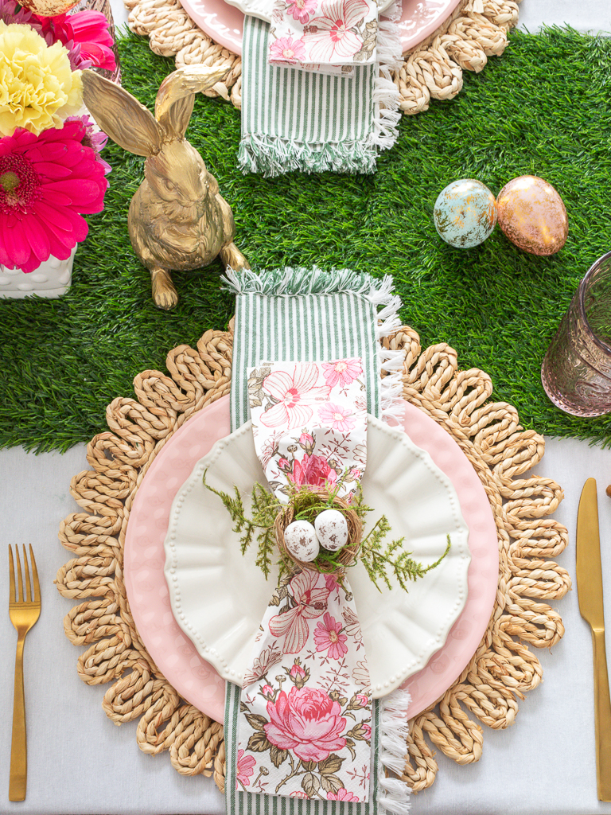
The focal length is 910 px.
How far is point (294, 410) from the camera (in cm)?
68.8
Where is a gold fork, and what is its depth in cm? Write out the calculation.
Pixel: (23, 624)
Edge pixels: (15, 801), (30, 543)
Span in pixels = √((30 − 15)² + (801 − 543)²) = 258 px
Actual span ≈ 19.4 cm
Depth = focal length × actual span / span in pixels = 910 × 19.4 / 258 = 68.4 cm
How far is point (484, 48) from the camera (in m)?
0.791
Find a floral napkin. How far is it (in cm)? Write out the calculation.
Pixel: (309, 603)
Edge pixels: (306, 795), (309, 362)
Span in pixels = √((309 − 306)² + (795 − 362)²) = 433 px
Actual span ≈ 31.3 cm
Depth = focal length × actual span / span in pixels = 910 × 31.3 / 433 = 65.8 cm
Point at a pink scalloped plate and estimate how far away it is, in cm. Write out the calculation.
Pixel: (157, 588)
Edge pixels: (127, 559), (496, 563)
Span in pixels = √((496 − 127)² + (563 − 559)²) = 369 px
Actual span ≈ 27.7 cm
Depth = focal length × actual span / span in pixels = 910 × 27.7 / 369 = 68.3 cm
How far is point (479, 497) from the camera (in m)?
0.695
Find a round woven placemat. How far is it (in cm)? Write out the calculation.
Pixel: (476, 442)
Edge pixels: (60, 572), (566, 543)
Span in pixels = √((566 − 60)² + (572 − 543)²) = 507 px
Actual span ≈ 38.9 cm
Depth = focal length × actual span / span in pixels = 910 × 38.9 / 507 = 69.8 cm
